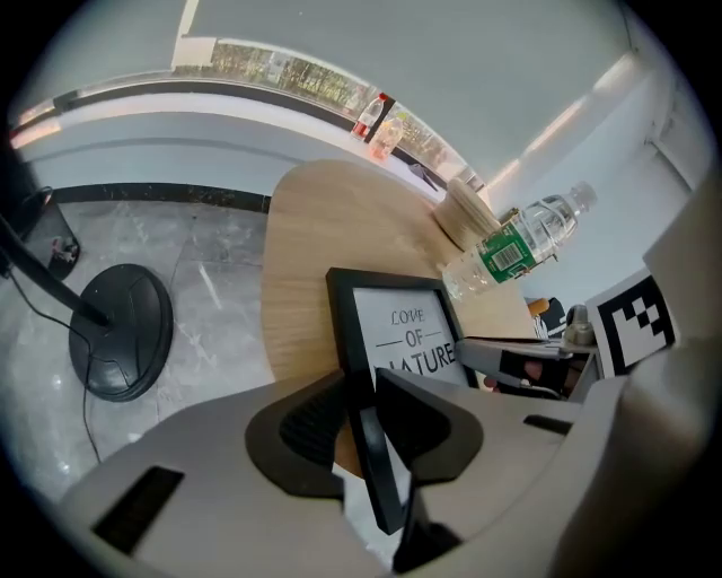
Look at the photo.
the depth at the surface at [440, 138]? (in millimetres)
717 mm

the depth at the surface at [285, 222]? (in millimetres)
156 mm

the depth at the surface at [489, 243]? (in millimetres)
192 mm

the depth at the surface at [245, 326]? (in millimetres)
487 mm

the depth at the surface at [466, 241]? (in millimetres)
361 mm

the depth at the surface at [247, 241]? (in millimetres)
612 mm

